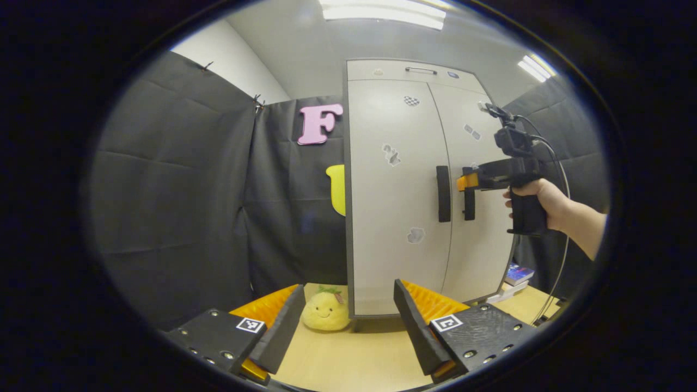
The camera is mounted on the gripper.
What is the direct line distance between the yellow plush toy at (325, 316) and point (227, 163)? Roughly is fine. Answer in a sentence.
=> distance from the yellow plush toy at (325, 316) to point (227, 163) is roughly 93 cm
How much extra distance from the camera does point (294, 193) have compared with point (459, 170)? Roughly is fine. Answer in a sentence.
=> Depth-wise, point (294, 193) exceeds point (459, 170) by 55 cm.
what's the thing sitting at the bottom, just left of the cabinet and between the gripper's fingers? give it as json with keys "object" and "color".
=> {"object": "plush toy with a smiley face", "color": "yellow"}
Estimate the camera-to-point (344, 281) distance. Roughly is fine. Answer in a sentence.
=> Along the camera's viewing axis, point (344, 281) is 92 cm out.
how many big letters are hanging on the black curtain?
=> there are two big letters on the curtain.
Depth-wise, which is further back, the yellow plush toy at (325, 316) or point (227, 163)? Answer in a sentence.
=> Comparing the yellow plush toy at (325, 316) with point (227, 163), the object at greater depth is point (227, 163).
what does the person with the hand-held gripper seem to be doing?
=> they seem to be using the gripper to grab a cabinet door handle, probably to open or close the door.
